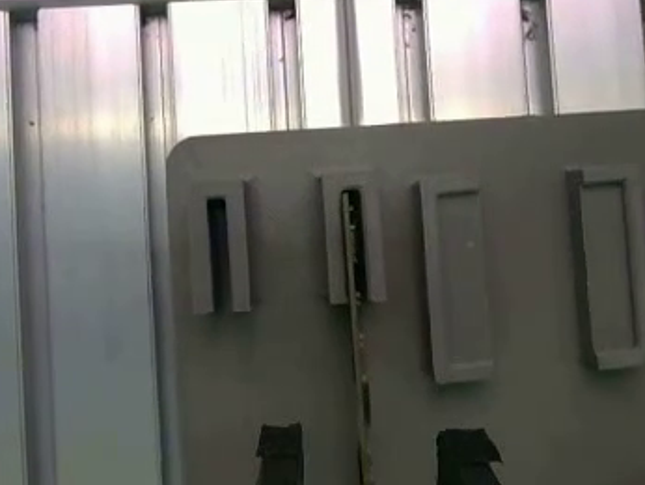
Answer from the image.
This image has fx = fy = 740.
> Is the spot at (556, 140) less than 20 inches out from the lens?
yes
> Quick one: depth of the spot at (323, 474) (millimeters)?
224 millimeters
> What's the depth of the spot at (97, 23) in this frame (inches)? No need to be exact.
9 inches
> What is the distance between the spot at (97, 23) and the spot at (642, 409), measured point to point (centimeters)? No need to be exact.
20 centimeters
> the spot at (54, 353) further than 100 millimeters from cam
yes
